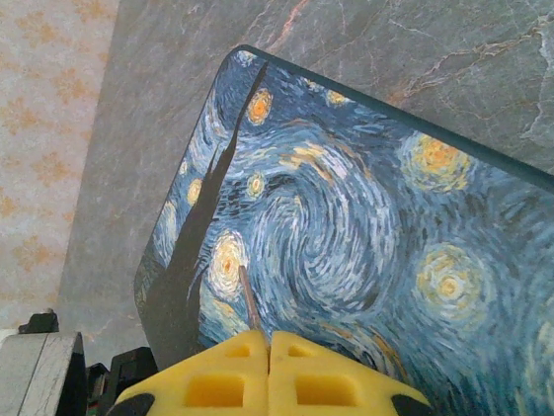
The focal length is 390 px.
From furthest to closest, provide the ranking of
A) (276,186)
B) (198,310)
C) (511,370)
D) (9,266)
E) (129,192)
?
(9,266) → (129,192) → (198,310) → (276,186) → (511,370)

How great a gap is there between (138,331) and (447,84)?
31.6 centimetres

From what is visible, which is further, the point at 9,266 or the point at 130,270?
the point at 9,266

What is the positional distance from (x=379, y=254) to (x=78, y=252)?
21.35 inches

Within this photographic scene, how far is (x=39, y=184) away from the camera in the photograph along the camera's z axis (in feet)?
2.034

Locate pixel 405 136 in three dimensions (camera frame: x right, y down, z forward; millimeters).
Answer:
(30, -16, 89)

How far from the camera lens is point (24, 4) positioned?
1.922 ft

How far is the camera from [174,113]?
0.369 m

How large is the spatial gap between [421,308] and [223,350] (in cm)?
4.2

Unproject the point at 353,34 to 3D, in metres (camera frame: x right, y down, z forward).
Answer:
(0.041, -0.095, 0.209)

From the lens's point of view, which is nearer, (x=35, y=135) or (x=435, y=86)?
(x=435, y=86)

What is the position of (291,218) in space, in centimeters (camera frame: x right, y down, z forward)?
(0.4, 0.3, 11.2)

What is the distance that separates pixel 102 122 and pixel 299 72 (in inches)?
20.49

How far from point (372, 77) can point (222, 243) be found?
4.68 inches

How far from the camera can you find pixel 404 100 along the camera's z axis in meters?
0.178

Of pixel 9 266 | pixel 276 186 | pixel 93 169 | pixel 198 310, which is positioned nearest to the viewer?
pixel 276 186

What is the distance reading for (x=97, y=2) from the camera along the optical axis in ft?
2.133

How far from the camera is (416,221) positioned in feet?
0.278

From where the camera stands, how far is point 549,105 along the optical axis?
0.134 m

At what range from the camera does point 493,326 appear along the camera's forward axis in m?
0.071

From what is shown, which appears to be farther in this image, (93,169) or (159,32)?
(93,169)

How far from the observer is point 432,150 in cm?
8.4

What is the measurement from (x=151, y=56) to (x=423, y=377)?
18.08 inches
